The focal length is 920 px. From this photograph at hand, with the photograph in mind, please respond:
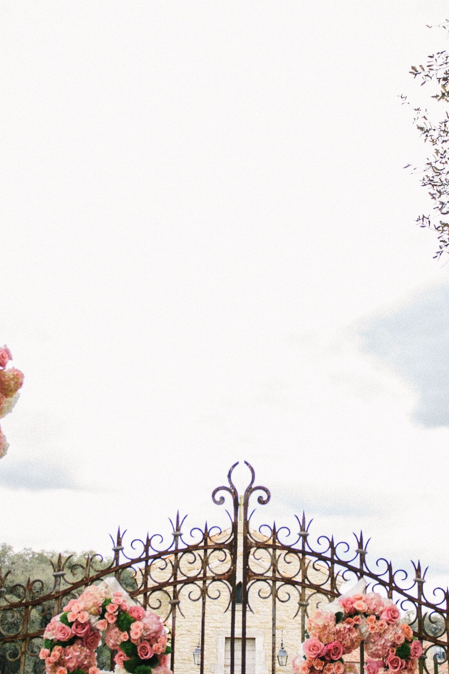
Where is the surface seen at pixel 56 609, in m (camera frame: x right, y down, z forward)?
(-0.86, 1.39, 4.67)

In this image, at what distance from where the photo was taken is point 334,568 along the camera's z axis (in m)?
4.39

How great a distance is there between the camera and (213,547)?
174 inches

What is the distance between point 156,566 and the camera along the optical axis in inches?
199

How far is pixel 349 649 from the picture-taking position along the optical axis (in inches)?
171

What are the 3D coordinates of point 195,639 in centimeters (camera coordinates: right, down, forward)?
(-82, 857, 2569)

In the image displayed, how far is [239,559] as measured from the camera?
5.69 m

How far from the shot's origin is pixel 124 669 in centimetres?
435

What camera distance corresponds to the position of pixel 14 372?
4676 millimetres

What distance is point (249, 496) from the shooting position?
4657 mm

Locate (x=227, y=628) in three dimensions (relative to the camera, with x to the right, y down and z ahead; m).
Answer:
(0.10, 8.39, 26.14)

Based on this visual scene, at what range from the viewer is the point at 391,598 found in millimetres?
4461
